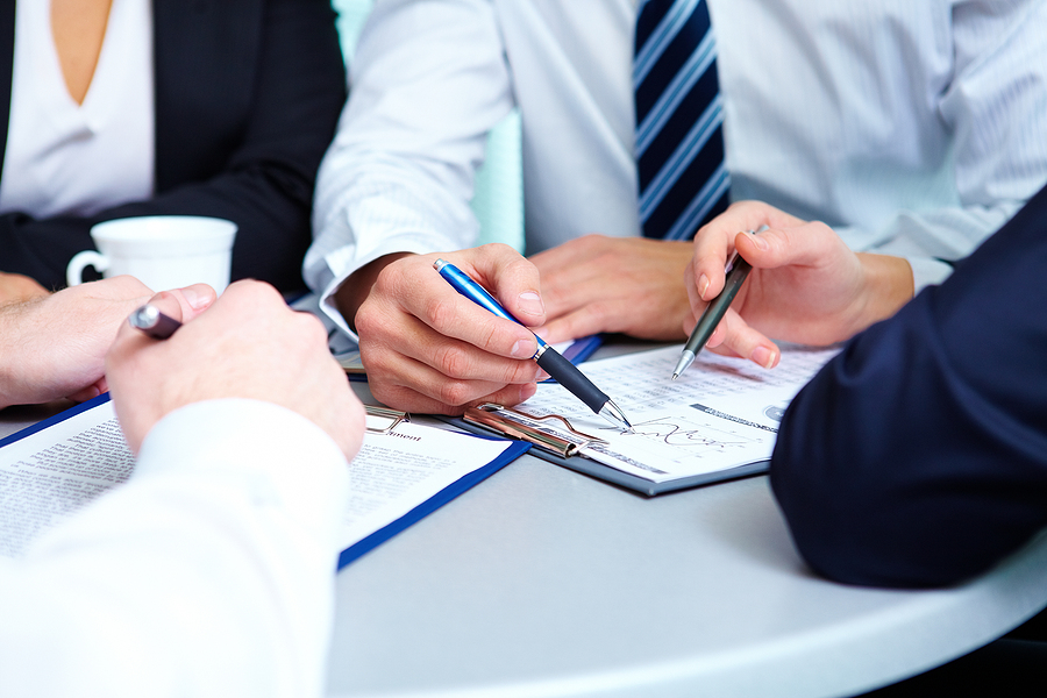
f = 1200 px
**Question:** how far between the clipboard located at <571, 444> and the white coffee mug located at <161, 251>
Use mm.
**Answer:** 378 mm

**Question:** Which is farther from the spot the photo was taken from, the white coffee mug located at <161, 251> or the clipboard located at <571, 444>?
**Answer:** The white coffee mug

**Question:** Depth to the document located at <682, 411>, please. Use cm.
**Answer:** 77.7 cm

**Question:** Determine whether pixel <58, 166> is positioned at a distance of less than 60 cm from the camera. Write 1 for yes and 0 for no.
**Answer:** 0

